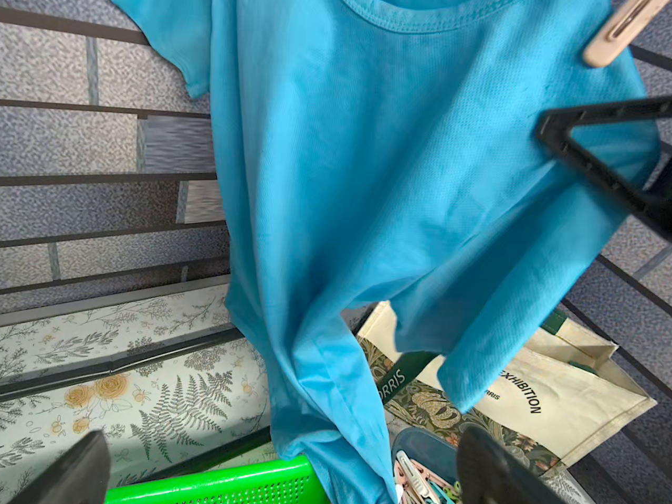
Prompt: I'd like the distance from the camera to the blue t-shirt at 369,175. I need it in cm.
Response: 30.5 cm.

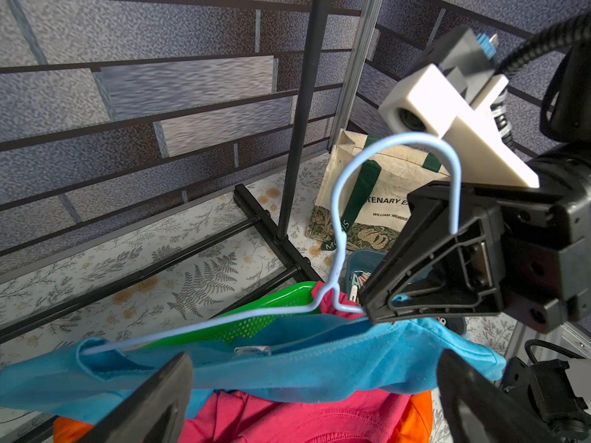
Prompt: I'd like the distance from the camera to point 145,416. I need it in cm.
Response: 7.3 cm.

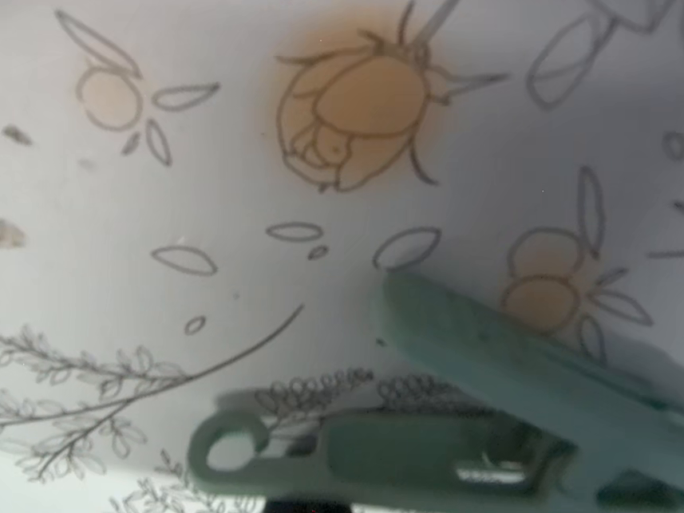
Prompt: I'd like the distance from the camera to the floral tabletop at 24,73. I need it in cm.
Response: 6.0 cm.

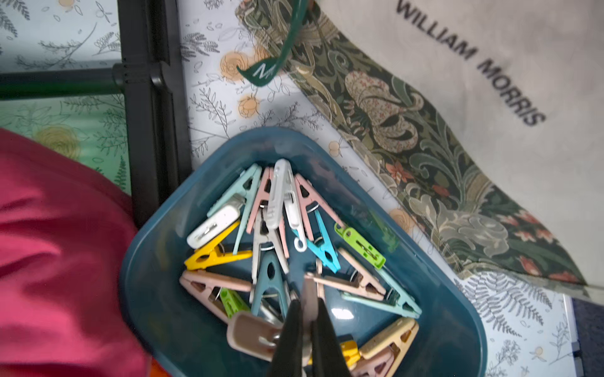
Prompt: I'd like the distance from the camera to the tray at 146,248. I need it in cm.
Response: 13.7 cm.

